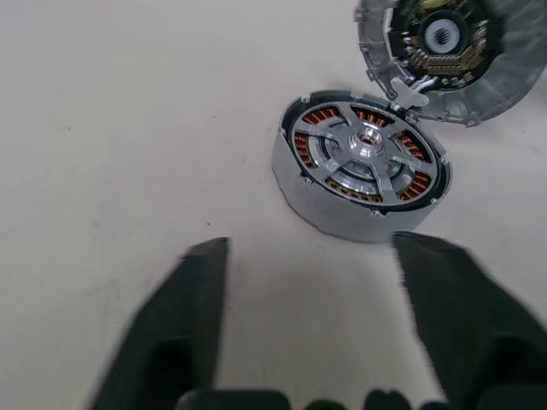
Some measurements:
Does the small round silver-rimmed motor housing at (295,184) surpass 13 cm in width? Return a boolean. False
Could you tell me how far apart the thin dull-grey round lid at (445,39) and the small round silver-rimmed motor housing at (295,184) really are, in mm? 103
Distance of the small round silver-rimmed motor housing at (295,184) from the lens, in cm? 15.7
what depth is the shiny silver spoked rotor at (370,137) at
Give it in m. 0.169
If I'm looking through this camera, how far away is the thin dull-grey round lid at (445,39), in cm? 16.2
